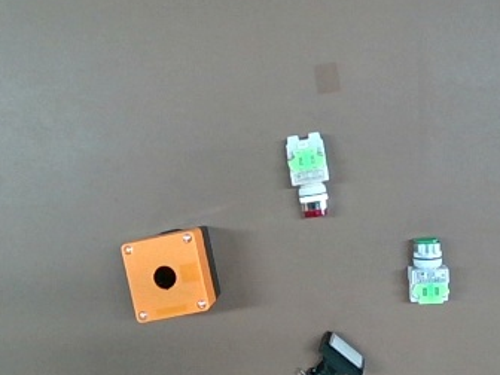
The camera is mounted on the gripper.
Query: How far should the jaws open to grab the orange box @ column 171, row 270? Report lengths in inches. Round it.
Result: 3 inches.
